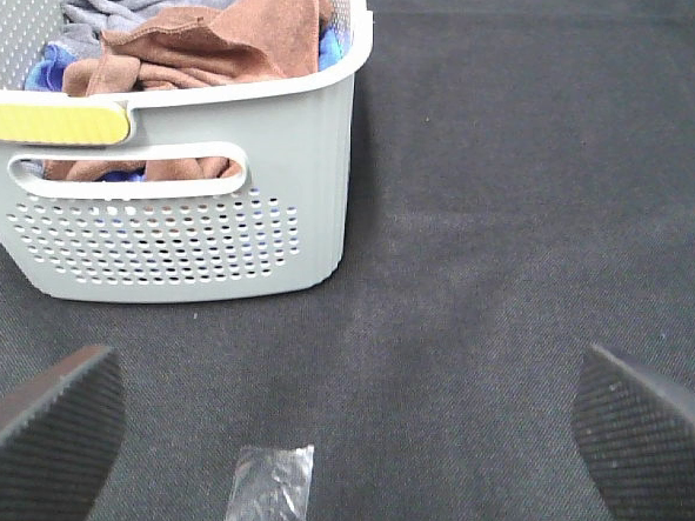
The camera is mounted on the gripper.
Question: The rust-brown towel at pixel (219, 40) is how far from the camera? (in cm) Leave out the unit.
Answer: 43

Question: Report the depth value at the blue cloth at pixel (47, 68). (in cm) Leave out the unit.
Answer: 47

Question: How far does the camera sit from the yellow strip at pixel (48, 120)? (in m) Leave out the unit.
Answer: 0.27

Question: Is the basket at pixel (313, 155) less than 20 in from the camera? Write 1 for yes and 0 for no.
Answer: 1

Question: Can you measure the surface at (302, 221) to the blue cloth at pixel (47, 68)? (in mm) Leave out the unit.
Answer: 272

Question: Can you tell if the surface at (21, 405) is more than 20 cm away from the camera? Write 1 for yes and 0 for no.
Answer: 0

